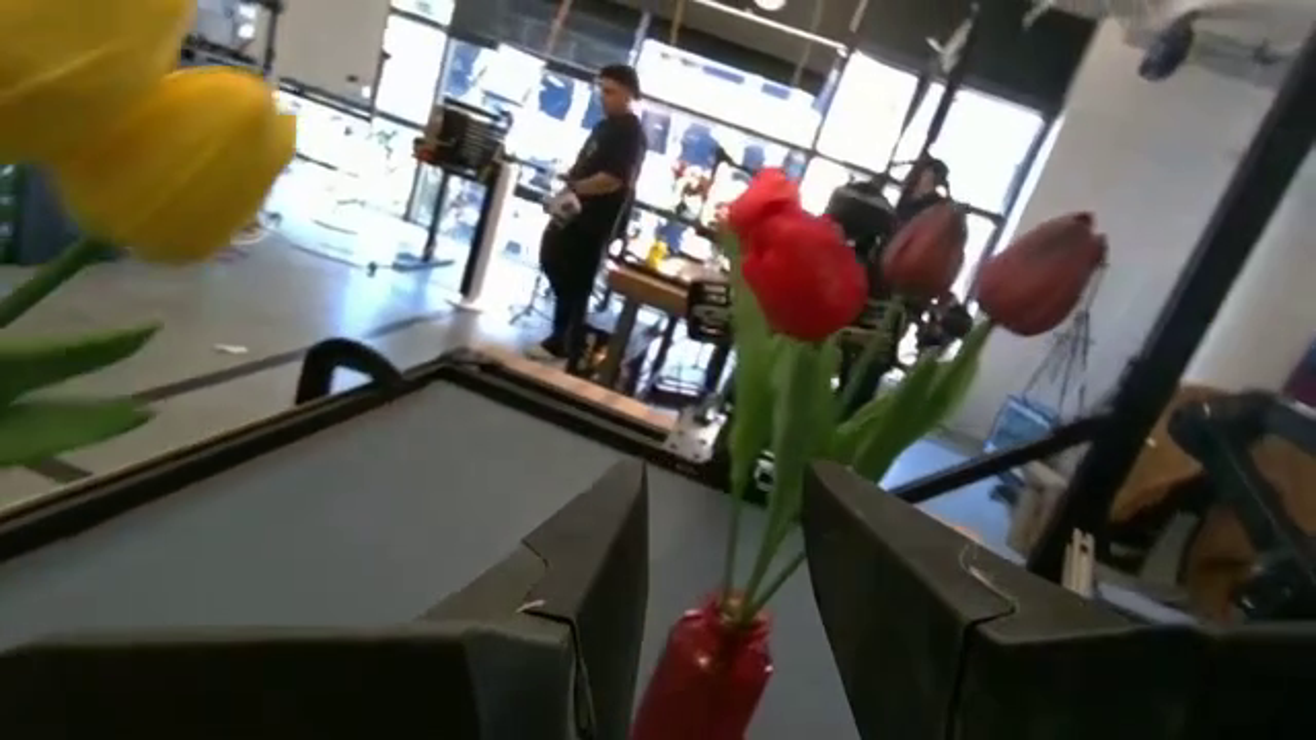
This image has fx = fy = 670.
The width across the red tulip at (1035, 276) works out to 3 centimetres.
Relative to the camera, the red vase sits at a depth of 30 centimetres.
